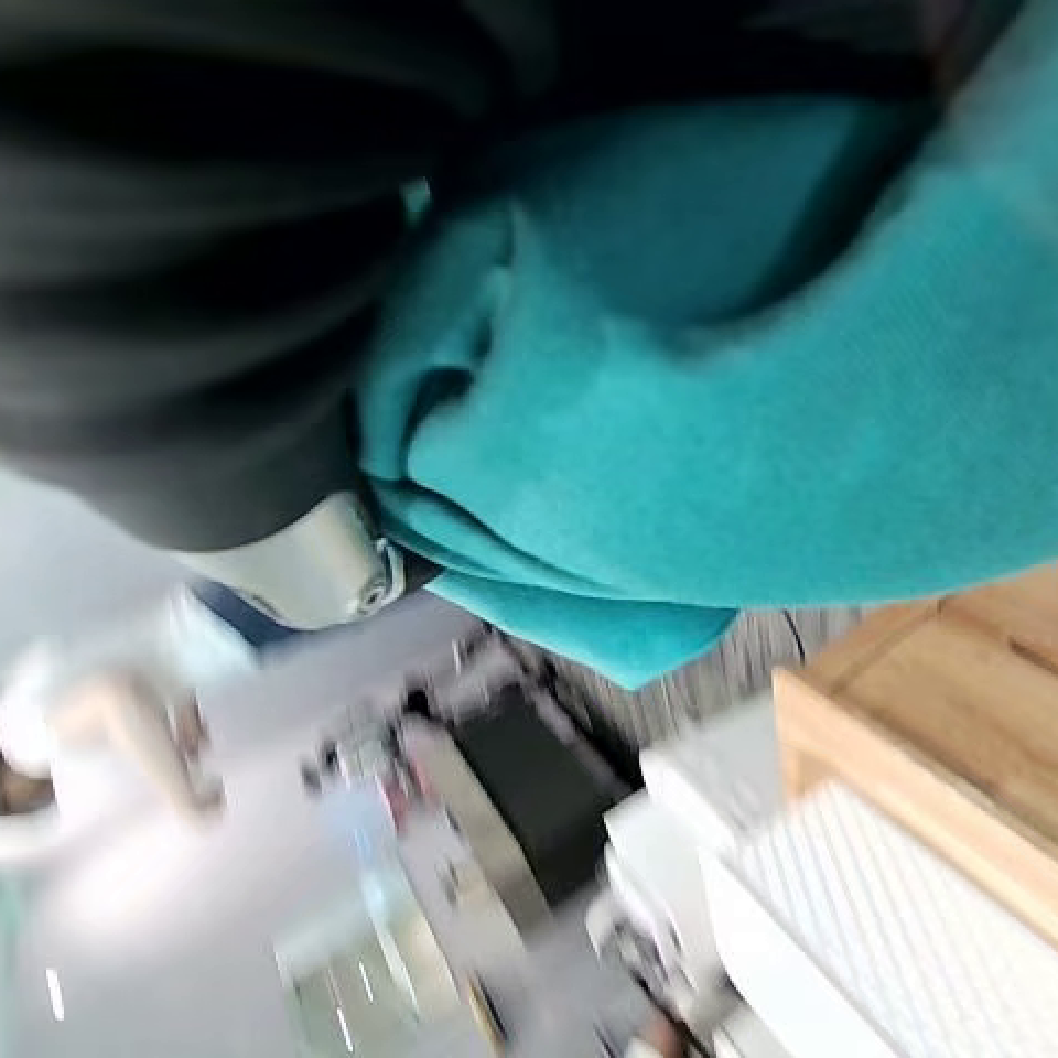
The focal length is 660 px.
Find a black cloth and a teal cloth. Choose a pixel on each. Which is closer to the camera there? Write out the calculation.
Black cloth: at (148, 219), depth ≈ 4.9 cm
Teal cloth: at (664, 402), depth ≈ 7.5 cm
Comparison: 4.9 < 7.5
Closer to the camera: black cloth
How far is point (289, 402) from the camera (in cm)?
6.6
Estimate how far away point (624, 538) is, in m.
0.072
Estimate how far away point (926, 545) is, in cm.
7.9
